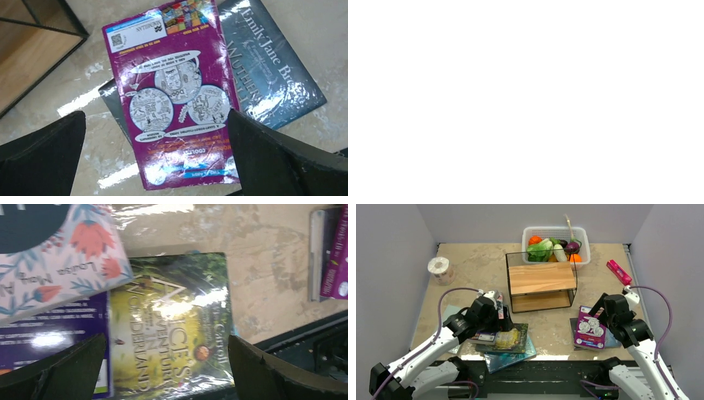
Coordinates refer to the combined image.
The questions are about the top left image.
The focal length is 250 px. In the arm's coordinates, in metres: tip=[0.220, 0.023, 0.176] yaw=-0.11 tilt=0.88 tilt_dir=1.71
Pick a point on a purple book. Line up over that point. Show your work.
Purple book: pixel (168, 76)
Where the gripper would land: (187, 100)
Gap right in the picture ≈ -0.020 m
Gap up in the picture ≈ 0.025 m
Picture right, in the arm's axes = (cos(yaw), sin(yaw)) = (cos(-0.11), sin(-0.11)) = (0.994, -0.110)
Picture up, in the arm's axes = (-sin(yaw), cos(yaw)) = (0.110, 0.994)
Move = gap right * picture right + gap up * picture up = -0.020 * (0.994, -0.110) + 0.025 * (0.110, 0.994) = (-0.017, 0.027) m
New position = tip + move = (0.220, 0.023) + (-0.017, 0.027) = (0.203, 0.050) m
Distance to move = sqrt((-0.017)^2 + 0.027^2) = 0.032 m
Already lined up (within 0.02 m)? 0.032 >= 0.02, so no
